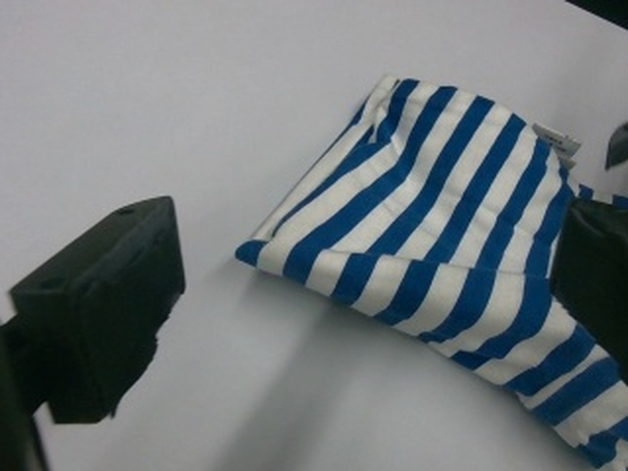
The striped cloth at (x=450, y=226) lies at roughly 19.2 cm from the camera.
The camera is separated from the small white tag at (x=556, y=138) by 20.8 cm.
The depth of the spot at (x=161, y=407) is 14.3 cm.
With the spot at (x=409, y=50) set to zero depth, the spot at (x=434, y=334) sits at -12.3 cm.
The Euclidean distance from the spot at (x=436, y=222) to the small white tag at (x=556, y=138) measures 8.0 cm.
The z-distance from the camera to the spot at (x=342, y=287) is 14.8 cm.
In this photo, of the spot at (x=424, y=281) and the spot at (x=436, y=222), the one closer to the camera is the spot at (x=424, y=281).
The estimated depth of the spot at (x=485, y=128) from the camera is 19.5 cm.
